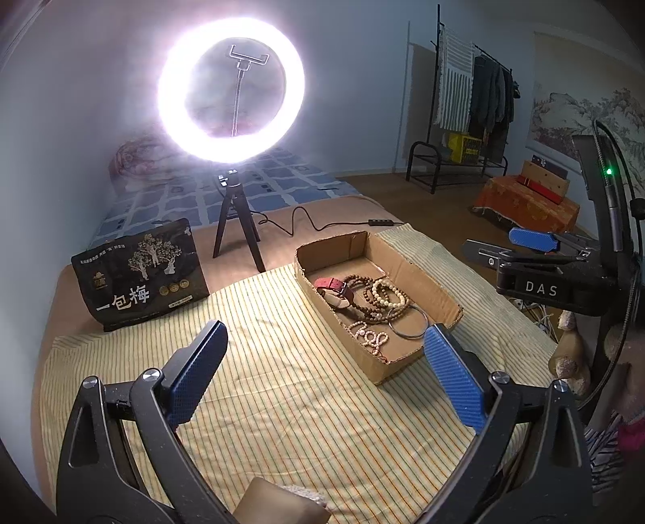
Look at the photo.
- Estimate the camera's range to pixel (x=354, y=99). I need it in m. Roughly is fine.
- 1.71 m.
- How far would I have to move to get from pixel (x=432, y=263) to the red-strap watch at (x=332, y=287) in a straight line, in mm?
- 279 mm.
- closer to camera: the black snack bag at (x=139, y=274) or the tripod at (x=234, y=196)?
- The black snack bag.
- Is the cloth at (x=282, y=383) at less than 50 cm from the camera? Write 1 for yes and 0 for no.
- 1
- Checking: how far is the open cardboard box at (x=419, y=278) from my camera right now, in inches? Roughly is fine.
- 16 in.
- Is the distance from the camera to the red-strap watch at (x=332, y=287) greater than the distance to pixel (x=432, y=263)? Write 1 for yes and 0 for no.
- 0
